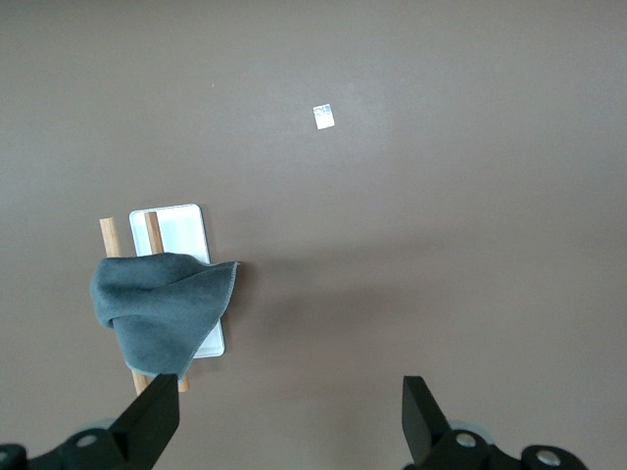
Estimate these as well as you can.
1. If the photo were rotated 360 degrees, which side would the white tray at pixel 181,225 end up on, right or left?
left
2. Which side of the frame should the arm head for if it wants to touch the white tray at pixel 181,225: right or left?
left
